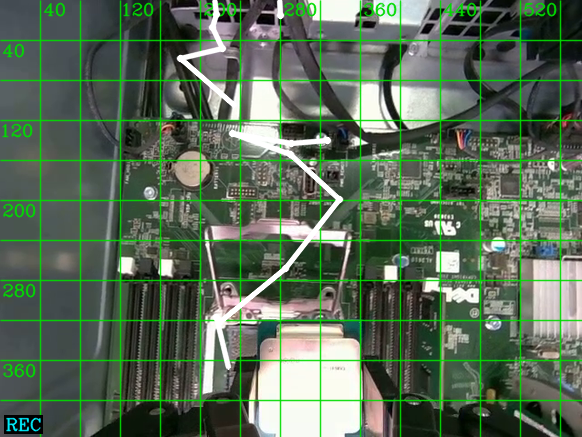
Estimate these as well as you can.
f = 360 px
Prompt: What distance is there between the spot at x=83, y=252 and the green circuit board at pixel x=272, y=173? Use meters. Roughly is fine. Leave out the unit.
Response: 0.10

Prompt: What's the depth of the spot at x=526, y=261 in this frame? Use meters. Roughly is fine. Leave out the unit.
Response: 0.20

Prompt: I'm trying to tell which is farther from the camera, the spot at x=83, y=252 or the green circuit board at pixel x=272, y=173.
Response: green circuit board at pixel x=272, y=173

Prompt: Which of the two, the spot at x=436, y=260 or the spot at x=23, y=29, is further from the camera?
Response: spot at x=436, y=260

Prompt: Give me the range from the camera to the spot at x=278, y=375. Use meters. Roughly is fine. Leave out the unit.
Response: 0.15

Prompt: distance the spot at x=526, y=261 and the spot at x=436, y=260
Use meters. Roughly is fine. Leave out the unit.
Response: 0.05

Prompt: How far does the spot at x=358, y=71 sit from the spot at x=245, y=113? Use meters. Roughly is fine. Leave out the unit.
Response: 0.07

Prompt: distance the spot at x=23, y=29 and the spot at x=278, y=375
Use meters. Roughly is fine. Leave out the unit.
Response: 0.16

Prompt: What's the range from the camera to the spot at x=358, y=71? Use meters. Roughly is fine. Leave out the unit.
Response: 0.23

